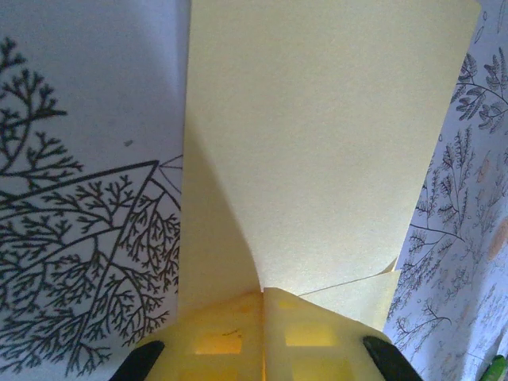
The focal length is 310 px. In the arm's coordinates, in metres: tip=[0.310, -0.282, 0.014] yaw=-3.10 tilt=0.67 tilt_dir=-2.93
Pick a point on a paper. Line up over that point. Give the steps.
Paper: at (92, 71)
Spot straight below the gripper: (262, 303)
Error right in the image ≈ -0.035 m
Error up in the image ≈ 0.067 m
Image right, in the arm's axes = (cos(yaw), sin(yaw)) = (cos(-3.10), sin(-3.10)) = (-0.999, -0.042)
Image up, in the arm's axes = (-sin(yaw), cos(yaw)) = (0.042, -0.999)
Move = error right * image right + error up * image up = -0.035 * (-0.999, -0.042) + 0.067 * (0.042, -0.999) = (0.038, -0.065) m
Goal = tip + move = (0.310, -0.282) + (0.038, -0.065) = (0.348, -0.347) m
Length of the move = sqrt(0.038^2 + (-0.065)^2) = 0.075 m
Already lined up (within 0.02 m)? 0.075 >= 0.02, so no
